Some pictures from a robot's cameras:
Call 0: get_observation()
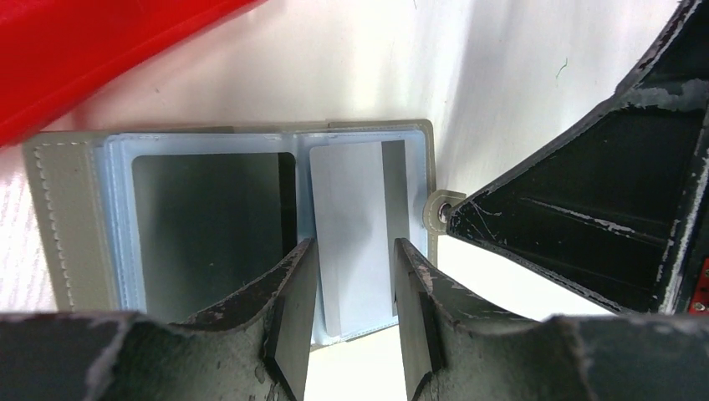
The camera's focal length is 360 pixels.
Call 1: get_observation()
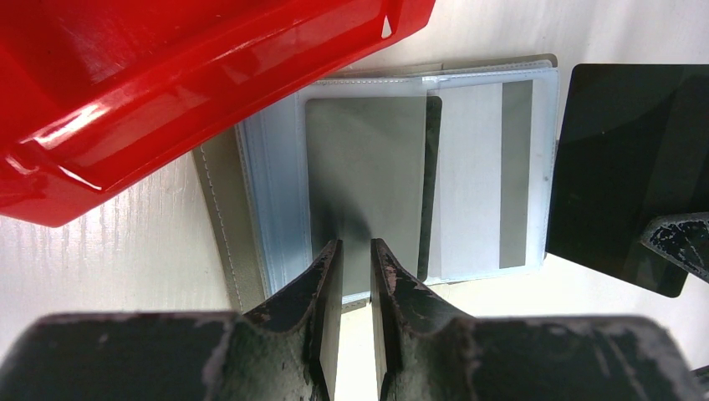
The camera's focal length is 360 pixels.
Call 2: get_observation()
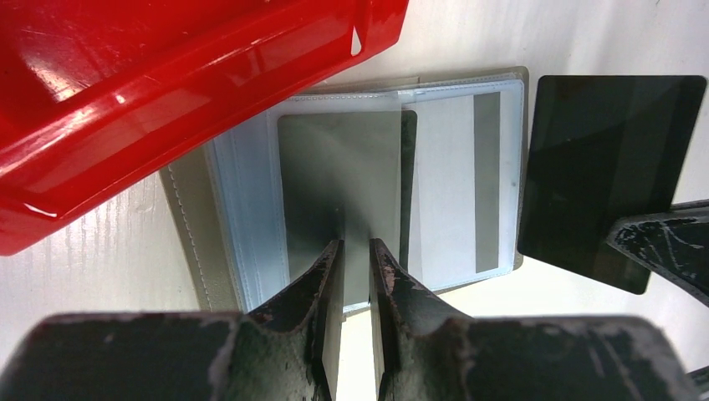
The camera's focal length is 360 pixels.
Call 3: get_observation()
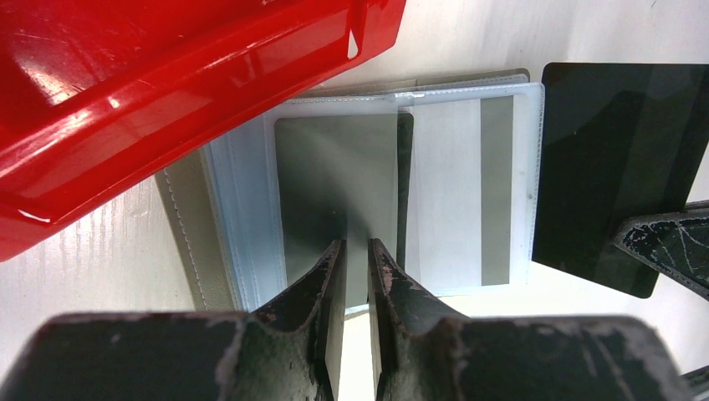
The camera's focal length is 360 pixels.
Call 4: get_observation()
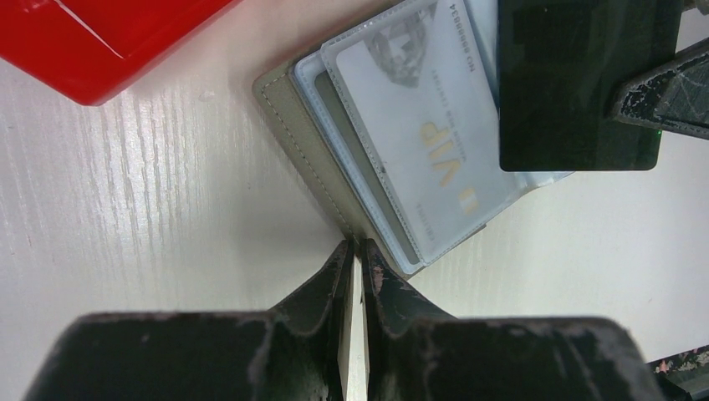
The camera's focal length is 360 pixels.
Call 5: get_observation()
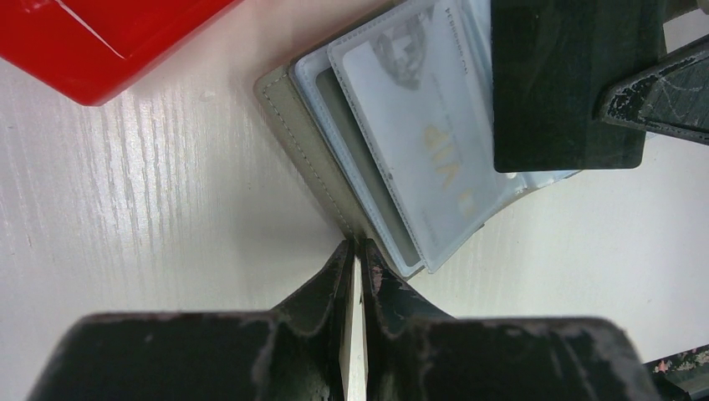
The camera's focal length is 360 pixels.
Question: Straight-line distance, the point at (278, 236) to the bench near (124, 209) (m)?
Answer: 0.051 meters

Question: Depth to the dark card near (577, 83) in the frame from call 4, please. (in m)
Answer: 0.127 meters

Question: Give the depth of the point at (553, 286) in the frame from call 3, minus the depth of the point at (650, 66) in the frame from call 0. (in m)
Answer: 0.136 meters

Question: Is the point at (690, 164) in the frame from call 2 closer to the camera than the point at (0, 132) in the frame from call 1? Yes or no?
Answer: No

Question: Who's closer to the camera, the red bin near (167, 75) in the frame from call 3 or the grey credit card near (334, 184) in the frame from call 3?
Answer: The red bin

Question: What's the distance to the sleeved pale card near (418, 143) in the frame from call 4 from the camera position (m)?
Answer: 0.129 meters

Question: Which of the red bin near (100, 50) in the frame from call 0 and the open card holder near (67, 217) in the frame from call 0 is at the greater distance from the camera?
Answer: The open card holder

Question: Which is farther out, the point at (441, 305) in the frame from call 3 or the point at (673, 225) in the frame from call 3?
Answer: The point at (673, 225) in the frame from call 3

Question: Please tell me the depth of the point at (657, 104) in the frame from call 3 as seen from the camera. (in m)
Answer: 0.127 meters

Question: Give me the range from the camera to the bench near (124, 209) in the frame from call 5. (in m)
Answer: 0.116 meters

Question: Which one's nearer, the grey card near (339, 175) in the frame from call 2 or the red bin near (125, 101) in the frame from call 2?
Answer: The red bin

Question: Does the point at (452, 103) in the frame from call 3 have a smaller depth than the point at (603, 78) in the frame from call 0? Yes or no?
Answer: Yes

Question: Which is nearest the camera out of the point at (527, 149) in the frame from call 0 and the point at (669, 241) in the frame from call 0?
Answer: The point at (669, 241) in the frame from call 0

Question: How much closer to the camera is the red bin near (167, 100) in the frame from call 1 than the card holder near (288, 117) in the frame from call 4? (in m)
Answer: 0.039 meters

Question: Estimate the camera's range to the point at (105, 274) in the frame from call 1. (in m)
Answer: 0.122 meters

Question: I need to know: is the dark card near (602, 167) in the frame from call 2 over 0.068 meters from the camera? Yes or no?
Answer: Yes

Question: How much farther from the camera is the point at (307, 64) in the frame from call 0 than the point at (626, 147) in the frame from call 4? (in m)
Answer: 0.022 meters

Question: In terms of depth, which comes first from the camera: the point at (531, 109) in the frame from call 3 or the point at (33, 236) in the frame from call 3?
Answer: The point at (33, 236) in the frame from call 3

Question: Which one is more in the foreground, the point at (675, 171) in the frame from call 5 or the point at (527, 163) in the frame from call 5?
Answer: The point at (527, 163) in the frame from call 5

